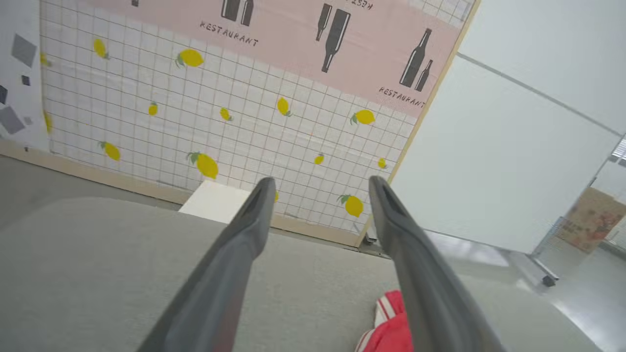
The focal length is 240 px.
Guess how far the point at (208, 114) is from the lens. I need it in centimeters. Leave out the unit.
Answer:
82.1
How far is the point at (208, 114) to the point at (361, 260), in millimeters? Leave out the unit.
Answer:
684
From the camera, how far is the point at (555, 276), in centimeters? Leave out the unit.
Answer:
129.6
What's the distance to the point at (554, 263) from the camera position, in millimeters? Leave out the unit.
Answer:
1604
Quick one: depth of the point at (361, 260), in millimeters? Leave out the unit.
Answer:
459
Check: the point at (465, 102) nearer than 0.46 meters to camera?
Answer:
no
